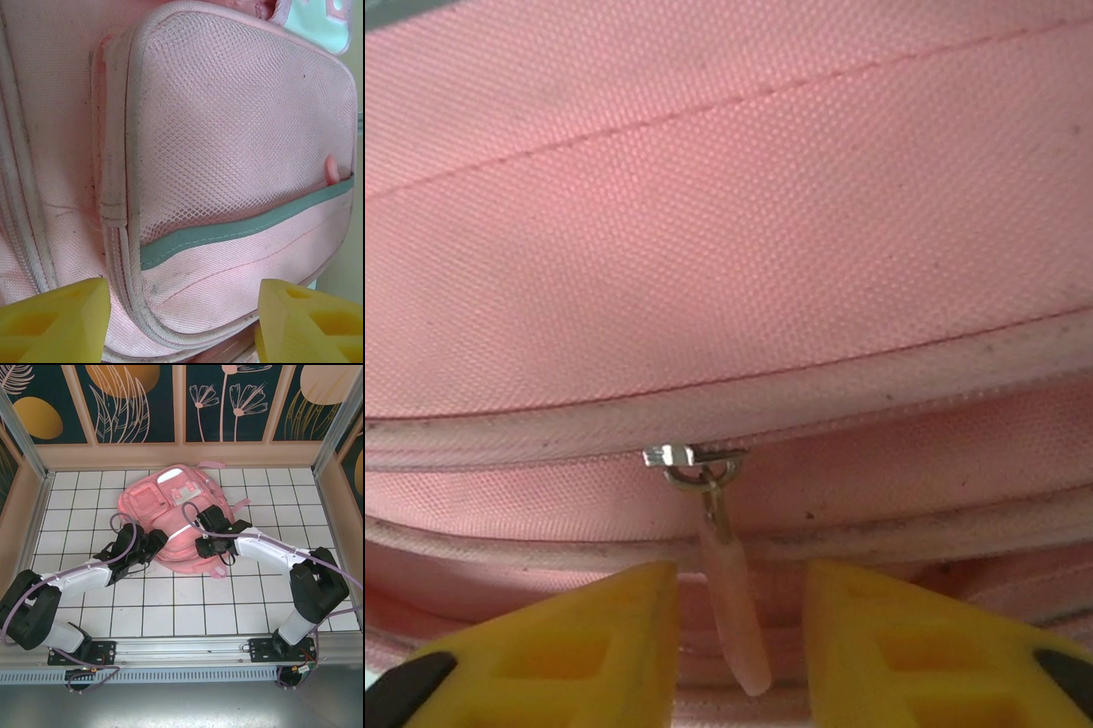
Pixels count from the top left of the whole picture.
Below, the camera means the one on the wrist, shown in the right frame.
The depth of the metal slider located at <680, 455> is 3.1 inches.
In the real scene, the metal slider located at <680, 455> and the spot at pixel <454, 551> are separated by 1.8 inches, point to point.
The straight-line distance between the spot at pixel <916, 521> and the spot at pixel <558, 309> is 2.3 inches.
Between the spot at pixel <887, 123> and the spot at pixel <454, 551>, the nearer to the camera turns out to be the spot at pixel <887, 123>.
